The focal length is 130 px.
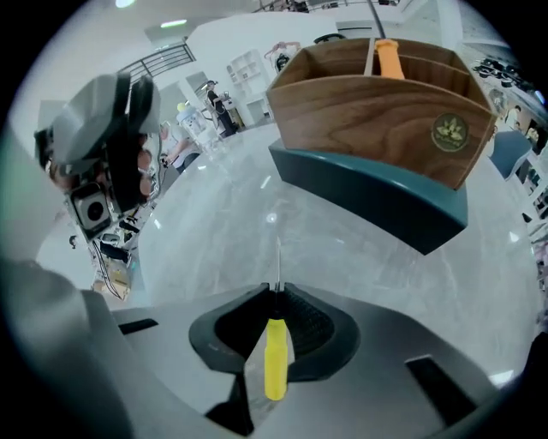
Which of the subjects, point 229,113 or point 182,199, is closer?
point 182,199

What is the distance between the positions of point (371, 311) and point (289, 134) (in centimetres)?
21.6

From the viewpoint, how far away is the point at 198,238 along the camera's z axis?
0.763ft

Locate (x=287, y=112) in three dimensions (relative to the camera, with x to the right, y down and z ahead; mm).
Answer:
(10, -108, 108)

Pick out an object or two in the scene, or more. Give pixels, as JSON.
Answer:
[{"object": "screwdriver", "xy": [274, 369]}]

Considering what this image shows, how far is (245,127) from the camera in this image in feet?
9.802

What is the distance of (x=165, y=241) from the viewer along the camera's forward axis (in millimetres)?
280

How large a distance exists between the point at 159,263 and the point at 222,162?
35.5cm

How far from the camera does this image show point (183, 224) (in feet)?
0.932

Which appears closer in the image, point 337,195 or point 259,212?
point 337,195

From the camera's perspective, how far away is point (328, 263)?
131mm

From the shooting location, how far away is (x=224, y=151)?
45.8 cm

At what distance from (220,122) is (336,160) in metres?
3.989

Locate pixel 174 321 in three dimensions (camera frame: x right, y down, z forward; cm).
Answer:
(-17.4, 17.2, 14.9)

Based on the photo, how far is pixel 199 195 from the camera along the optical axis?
12.90 inches

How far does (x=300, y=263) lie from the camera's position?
0.142m

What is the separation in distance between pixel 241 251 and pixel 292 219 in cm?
8.7

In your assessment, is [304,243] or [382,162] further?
[304,243]
